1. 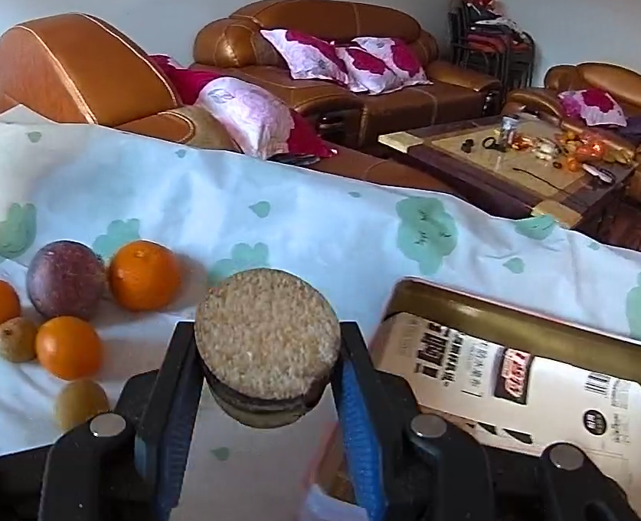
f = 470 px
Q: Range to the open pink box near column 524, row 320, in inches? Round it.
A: approximately 10 inches
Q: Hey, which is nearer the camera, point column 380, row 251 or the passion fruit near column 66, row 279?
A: the passion fruit near column 66, row 279
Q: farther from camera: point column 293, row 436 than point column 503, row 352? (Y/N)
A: N
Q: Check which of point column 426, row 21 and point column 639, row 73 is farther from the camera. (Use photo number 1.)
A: point column 426, row 21
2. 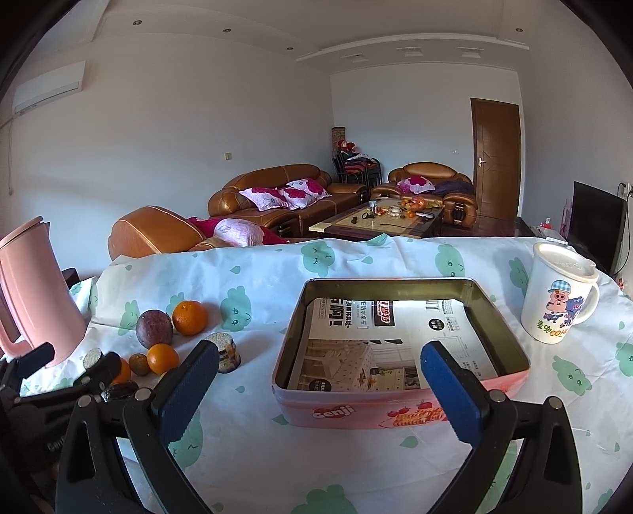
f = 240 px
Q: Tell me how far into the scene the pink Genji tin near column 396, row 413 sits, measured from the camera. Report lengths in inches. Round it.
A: approximately 6 inches
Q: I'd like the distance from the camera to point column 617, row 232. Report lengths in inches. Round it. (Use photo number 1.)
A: approximately 97 inches
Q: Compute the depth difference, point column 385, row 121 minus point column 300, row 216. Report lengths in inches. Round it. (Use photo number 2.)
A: approximately 52 inches
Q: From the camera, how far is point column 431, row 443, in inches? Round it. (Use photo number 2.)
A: approximately 5 inches
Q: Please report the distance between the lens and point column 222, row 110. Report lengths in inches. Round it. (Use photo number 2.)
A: approximately 89 inches
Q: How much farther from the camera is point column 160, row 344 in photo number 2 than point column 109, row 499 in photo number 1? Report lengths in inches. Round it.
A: 6 inches
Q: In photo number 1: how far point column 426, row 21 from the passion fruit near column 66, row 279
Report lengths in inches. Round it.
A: approximately 171 inches
